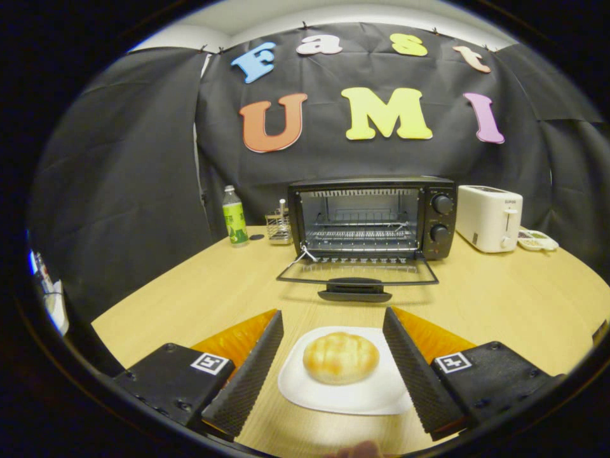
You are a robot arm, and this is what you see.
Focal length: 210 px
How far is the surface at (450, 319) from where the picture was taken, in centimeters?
Approximately 21 cm.
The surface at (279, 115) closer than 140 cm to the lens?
yes
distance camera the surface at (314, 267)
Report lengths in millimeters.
About 430 mm.
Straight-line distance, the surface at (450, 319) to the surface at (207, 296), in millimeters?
Best guess: 419 mm.
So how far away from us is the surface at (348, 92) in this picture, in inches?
Maybe 27 in.
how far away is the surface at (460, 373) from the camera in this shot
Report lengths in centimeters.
Approximately 4 cm.
